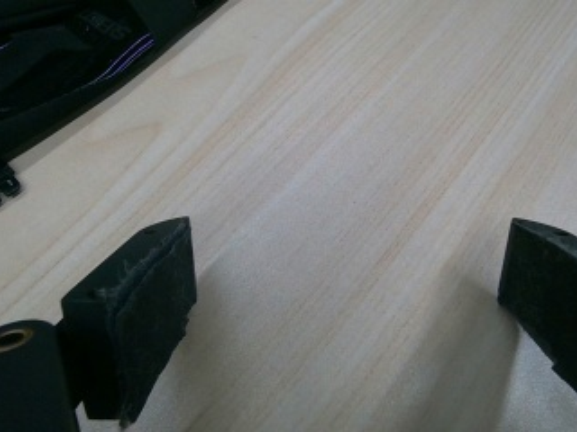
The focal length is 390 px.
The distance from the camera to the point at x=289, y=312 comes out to 0.101 meters.
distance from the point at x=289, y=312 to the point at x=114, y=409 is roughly 0.047 meters
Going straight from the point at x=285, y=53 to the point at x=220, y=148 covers 0.049 meters.
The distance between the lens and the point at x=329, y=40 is 0.149 meters.
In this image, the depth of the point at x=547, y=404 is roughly 0.088 meters.
